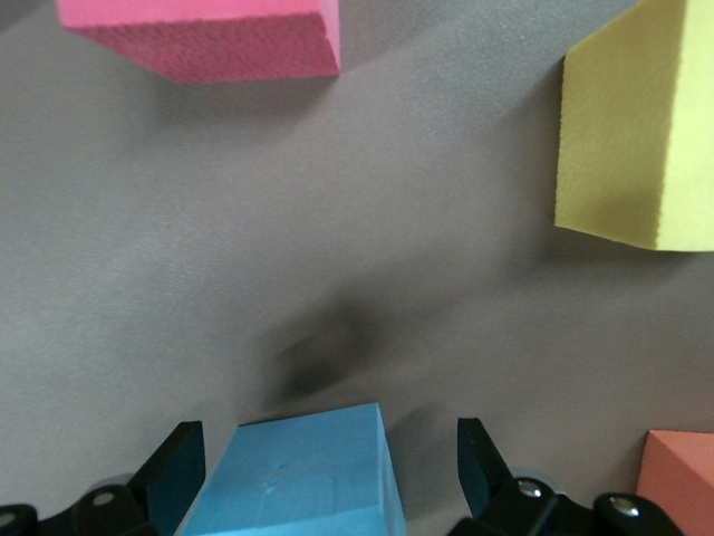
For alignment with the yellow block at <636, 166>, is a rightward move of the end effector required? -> Yes.
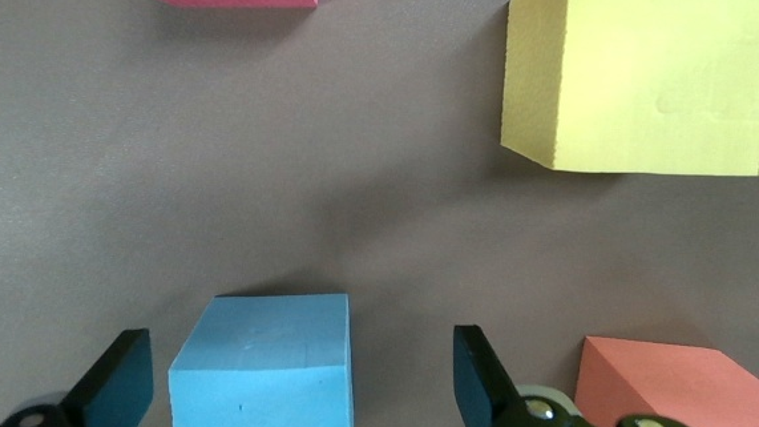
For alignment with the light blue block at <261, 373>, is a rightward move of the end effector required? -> No.
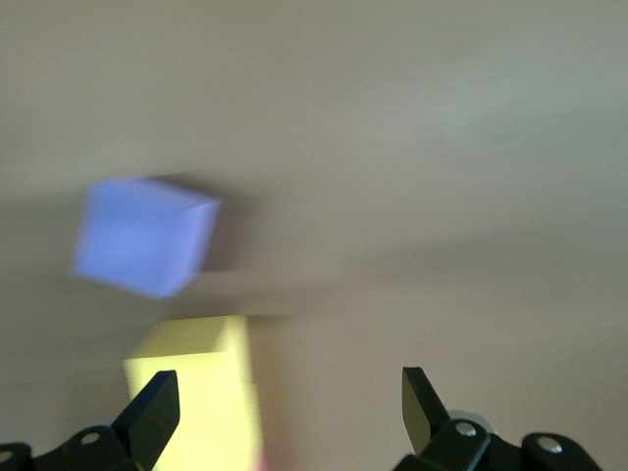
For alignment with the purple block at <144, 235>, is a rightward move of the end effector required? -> No.
